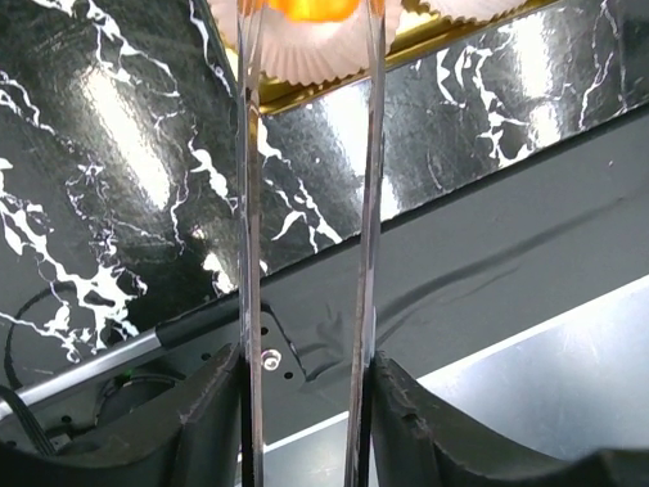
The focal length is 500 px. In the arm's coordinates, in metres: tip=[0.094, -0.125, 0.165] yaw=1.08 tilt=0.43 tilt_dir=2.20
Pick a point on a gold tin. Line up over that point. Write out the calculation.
Gold tin: at (424, 31)
Where the gripper would land: (257, 200)
Gap right in the image: about 0.084 m
Gap up in the image: about 0.087 m
Image right, in the arm's axes = (cos(yaw), sin(yaw)) = (cos(1.08), sin(1.08)) = (0.471, 0.882)
Image up, in the arm's axes = (-sin(yaw), cos(yaw)) = (-0.882, 0.471)
Move = gap right * image right + gap up * image up = 0.084 * (0.471, 0.882) + 0.087 * (-0.882, 0.471) = (-0.037, 0.115) m
New position = tip + move = (0.094, -0.125) + (-0.037, 0.115) = (0.057, -0.010) m
Distance to move = sqrt((-0.037)^2 + 0.115^2) = 0.121 m
Lined up before the move (within 0.02 m)? 0.121 >= 0.02, so no
